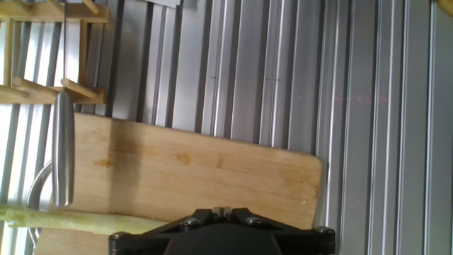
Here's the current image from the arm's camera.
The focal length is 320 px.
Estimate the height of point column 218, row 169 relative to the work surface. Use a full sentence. Point column 218, row 169 is 1.8 centimetres above the work surface.
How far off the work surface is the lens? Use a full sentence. The camera is 42.8 centimetres above the work surface.
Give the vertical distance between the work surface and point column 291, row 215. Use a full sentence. Point column 291, row 215 is 1.6 centimetres above the work surface.
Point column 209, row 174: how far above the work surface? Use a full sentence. Point column 209, row 174 is 1.8 centimetres above the work surface.
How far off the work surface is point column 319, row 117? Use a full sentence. Measured up from the work surface, point column 319, row 117 is at 0.0 centimetres.
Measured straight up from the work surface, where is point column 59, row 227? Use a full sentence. Point column 59, row 227 is 3.1 centimetres above the work surface.
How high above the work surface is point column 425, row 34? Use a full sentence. Measured up from the work surface, point column 425, row 34 is at 0.0 centimetres.
